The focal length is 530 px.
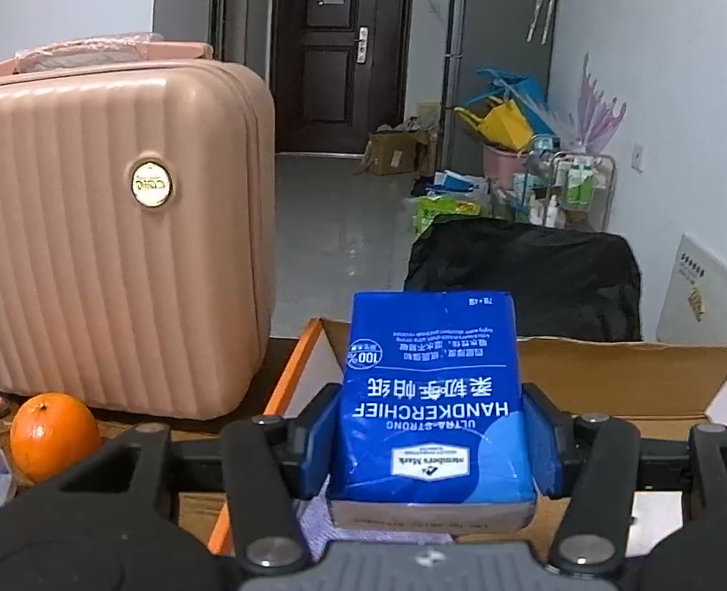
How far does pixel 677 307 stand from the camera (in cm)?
125.6

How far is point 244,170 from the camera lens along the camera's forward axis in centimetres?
30.7

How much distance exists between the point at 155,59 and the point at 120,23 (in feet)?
7.868

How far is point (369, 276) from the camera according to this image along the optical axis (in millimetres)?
2455

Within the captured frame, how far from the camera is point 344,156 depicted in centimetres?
450.9

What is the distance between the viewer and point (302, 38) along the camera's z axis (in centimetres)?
413.2

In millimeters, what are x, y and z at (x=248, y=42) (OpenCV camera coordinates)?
(-889, -1824, 3549)

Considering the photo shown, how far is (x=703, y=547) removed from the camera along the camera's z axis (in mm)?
52

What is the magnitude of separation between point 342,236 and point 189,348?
259.3 cm

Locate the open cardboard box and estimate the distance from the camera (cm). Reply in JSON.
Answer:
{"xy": [621, 376], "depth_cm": 35.0}

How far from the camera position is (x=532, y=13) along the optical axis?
2.417 metres

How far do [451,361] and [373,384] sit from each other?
0.074 ft

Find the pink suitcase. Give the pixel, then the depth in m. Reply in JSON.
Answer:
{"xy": [78, 244], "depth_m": 0.289}

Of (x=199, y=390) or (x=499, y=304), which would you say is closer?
(x=499, y=304)

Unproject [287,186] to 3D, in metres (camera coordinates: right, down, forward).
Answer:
(-0.549, -0.758, 3.703)

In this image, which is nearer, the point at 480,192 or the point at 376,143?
the point at 480,192

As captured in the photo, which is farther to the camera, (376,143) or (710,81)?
(376,143)

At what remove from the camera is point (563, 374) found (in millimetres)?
355

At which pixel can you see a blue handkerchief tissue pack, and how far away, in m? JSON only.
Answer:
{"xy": [432, 415], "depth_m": 0.135}

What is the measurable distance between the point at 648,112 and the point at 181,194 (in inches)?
64.55
